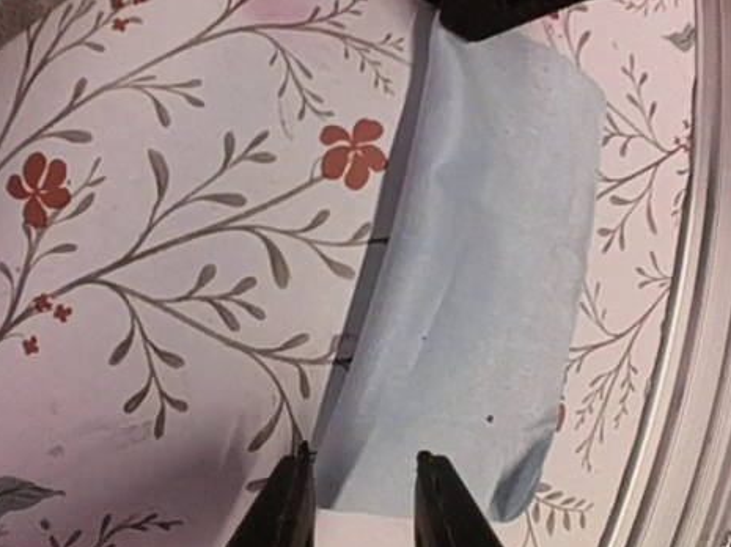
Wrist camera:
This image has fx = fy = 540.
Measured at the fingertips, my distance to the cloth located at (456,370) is 4 cm.
